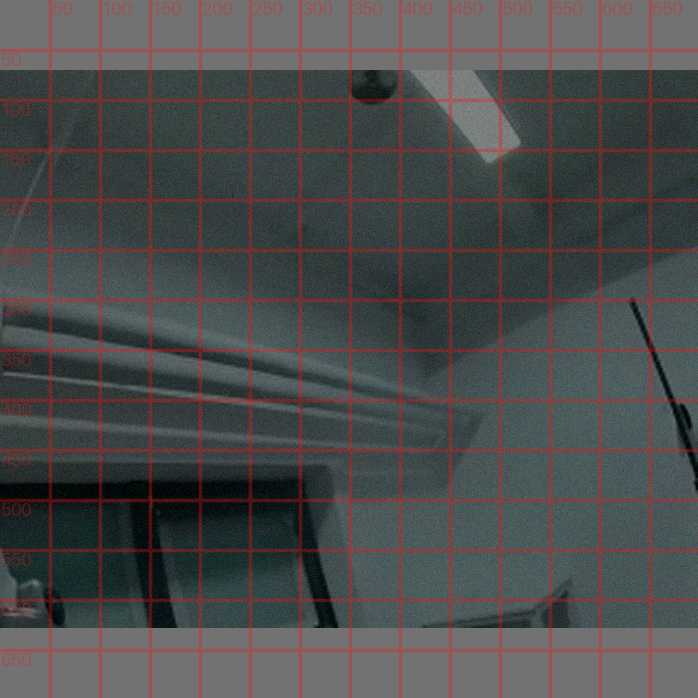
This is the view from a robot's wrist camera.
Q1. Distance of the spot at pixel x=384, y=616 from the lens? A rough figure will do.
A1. 1.8 metres.

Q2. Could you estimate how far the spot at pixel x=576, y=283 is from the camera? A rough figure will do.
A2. 2.4 metres.

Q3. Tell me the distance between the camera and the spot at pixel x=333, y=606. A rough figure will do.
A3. 2.0 metres.

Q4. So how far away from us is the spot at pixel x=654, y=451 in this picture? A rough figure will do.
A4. 1.6 metres.

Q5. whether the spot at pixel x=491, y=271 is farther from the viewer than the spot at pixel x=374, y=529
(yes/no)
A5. Yes.

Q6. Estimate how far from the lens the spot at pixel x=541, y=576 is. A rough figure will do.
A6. 1.9 metres.

